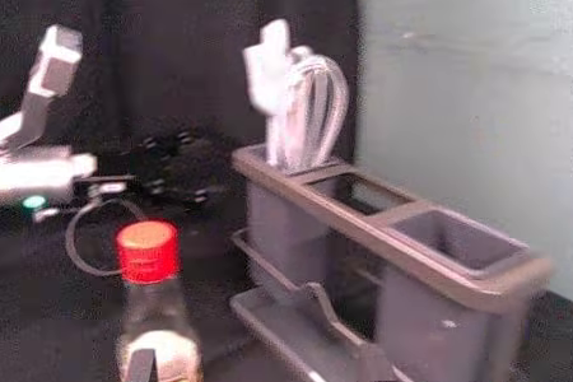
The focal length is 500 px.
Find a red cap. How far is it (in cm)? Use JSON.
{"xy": [145, 243], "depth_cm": 26.0}
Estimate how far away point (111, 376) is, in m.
0.41
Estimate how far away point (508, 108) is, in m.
0.80
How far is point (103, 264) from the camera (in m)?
0.55
